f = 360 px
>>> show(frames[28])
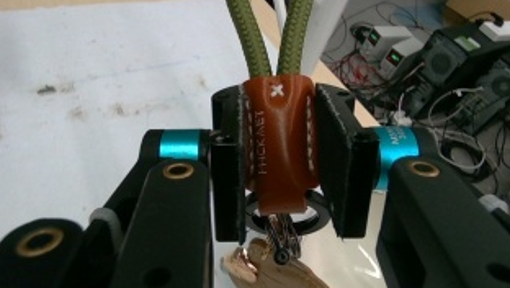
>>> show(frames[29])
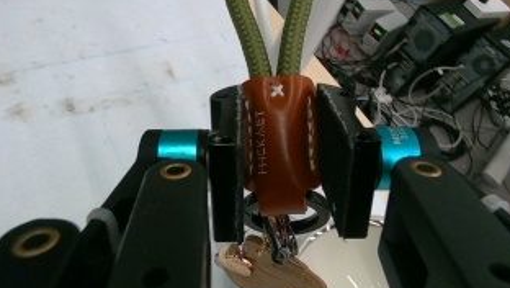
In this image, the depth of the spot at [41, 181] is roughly 25.9 centimetres.
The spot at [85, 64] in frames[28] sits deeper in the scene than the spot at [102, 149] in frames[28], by 6.1 centimetres.
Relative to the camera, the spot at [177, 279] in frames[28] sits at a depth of 5.0 centimetres.
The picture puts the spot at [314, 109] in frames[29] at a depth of 10.8 centimetres.
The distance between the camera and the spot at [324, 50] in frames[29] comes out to 159.6 centimetres.
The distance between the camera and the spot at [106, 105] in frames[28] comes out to 35.4 centimetres.
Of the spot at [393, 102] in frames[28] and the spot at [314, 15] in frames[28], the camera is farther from the spot at [393, 102] in frames[28].
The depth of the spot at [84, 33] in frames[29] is 35.1 centimetres.
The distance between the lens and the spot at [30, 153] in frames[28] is 30.2 centimetres.
